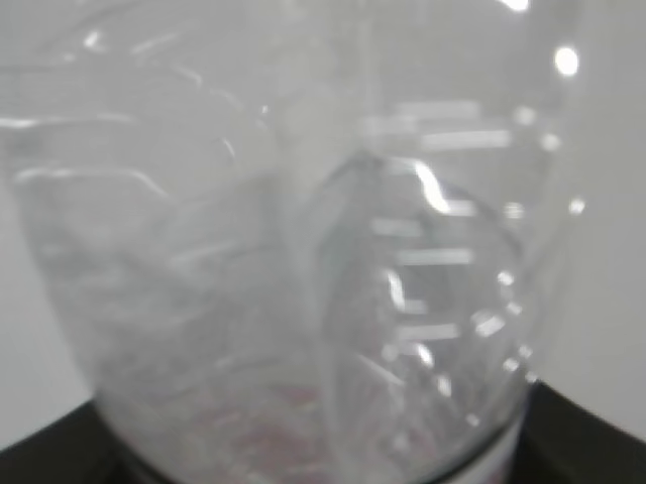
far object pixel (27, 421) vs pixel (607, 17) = pixel (607, 17)
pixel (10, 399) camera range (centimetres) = 24
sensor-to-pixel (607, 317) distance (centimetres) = 27
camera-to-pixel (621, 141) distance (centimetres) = 29
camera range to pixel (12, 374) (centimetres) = 24
